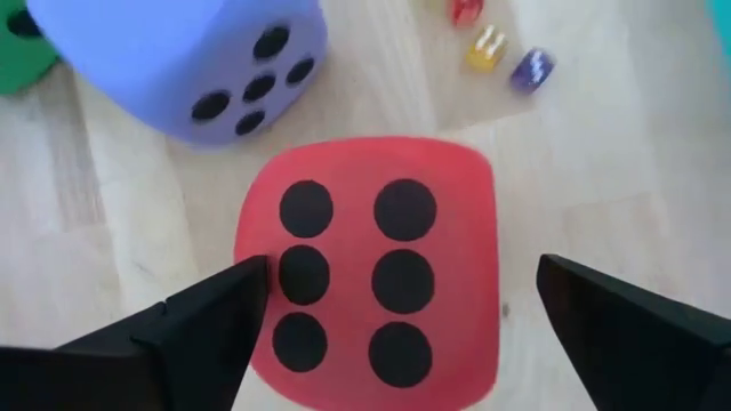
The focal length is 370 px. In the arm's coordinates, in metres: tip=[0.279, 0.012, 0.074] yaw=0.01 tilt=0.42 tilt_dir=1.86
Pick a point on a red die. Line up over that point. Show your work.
Red die: pixel (371, 274)
Where the gripper would land: (403, 271)
Gap right in the picture: about -0.008 m
Gap up in the picture: about -0.001 m
Picture right, in the arm's axes = (cos(yaw), sin(yaw)) = (cos(0.01), sin(0.01)) = (1.000, 0.010)
Picture up, in the arm's axes = (-sin(yaw), cos(yaw)) = (-0.010, 1.000)
Move = gap right * picture right + gap up * picture up = -0.008 * (1.000, 0.010) + (-0.001) * (-0.010, 1.000) = (-0.008, -0.001) m
New position = tip + move = (0.279, 0.012) + (-0.008, -0.001) = (0.271, 0.011) m
Distance to move = sqrt((-0.008)^2 + (-0.001)^2) = 0.008 m
Lined up before the move (within 0.02 m)? 0.008 < 0.02, so yes
